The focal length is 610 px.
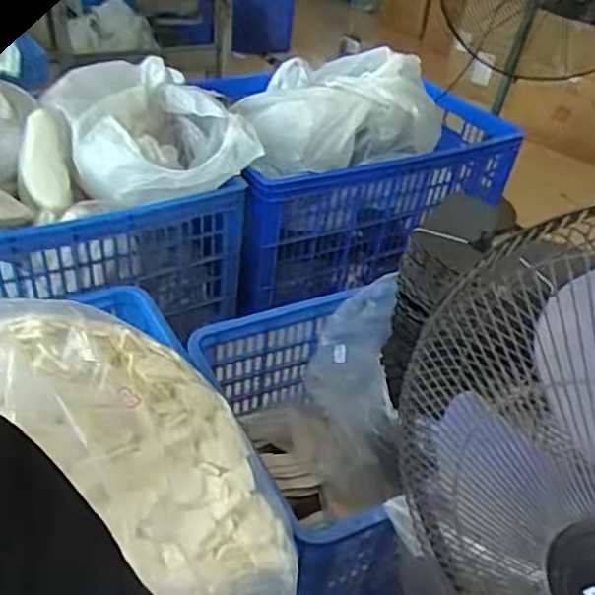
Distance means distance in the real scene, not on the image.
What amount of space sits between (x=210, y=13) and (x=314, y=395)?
148.6 centimetres

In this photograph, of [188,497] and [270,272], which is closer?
[188,497]

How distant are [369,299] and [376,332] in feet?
0.237

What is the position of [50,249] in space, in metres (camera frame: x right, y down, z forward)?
(-0.490, -0.095, 1.204)

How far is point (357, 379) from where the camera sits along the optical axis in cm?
104.3

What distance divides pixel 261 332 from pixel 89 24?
1.658 meters

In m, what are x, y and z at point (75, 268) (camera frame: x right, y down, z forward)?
(-0.465, -0.061, 1.269)

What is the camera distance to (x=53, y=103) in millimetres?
1229

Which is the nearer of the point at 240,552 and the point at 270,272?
the point at 240,552

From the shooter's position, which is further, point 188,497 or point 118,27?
point 118,27

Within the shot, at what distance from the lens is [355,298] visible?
1078 mm

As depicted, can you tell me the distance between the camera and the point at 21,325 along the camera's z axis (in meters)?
0.722

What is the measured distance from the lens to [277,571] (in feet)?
2.125

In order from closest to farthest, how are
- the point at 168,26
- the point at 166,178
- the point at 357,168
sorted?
the point at 166,178 < the point at 357,168 < the point at 168,26

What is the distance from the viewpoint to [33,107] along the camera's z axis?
1.233 meters

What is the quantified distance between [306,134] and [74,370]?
965mm

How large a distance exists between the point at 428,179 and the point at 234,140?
0.751m

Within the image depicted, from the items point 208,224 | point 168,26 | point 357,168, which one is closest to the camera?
point 208,224

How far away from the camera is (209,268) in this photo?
1512mm

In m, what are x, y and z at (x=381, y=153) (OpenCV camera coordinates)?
(0.232, -0.397, 1.668)

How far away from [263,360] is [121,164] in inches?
20.14

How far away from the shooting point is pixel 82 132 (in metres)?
1.232

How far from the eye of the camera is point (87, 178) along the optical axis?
1.268 m
